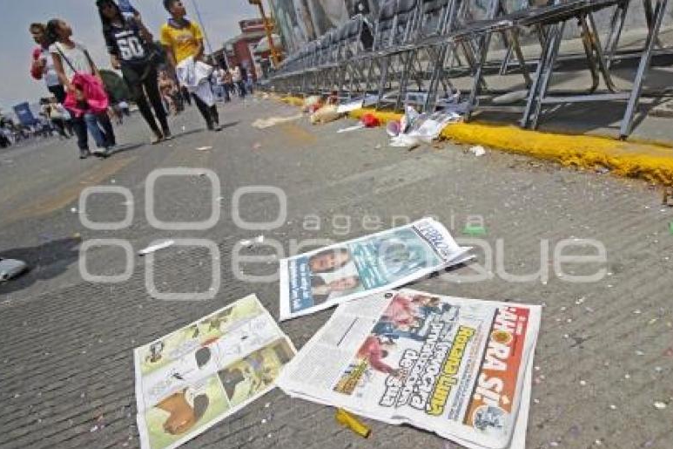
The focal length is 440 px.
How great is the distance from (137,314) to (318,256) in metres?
0.73

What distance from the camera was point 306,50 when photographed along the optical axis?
34.2 ft

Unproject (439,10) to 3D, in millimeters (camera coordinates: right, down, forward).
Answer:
(1100, -2288, 4779)

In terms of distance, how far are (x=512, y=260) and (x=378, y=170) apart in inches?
57.0

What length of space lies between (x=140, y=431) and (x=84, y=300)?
1025mm

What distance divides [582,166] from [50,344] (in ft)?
7.65

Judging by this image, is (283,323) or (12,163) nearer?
(283,323)

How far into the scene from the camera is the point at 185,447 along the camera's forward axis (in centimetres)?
101

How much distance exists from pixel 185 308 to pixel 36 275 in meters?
1.23

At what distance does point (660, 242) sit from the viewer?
1382mm

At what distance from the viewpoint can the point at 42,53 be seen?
5497 mm

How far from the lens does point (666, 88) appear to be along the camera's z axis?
2.51 m

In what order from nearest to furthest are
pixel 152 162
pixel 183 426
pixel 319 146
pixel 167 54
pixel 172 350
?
pixel 183 426, pixel 172 350, pixel 319 146, pixel 152 162, pixel 167 54

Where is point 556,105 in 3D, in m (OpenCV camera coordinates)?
(1.47, -0.79, 2.99)

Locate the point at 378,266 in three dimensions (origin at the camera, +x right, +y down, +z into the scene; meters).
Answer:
(0.15, 0.15, 1.60)

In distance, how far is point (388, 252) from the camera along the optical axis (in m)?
1.69

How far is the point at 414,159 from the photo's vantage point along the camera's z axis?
2.89 meters

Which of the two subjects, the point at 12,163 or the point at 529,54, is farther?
the point at 12,163

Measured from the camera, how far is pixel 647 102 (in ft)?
7.84

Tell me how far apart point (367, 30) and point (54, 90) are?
4754mm

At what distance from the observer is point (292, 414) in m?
1.04

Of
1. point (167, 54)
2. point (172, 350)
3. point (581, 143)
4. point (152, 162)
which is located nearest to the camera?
point (172, 350)

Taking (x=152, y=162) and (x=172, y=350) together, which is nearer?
(x=172, y=350)
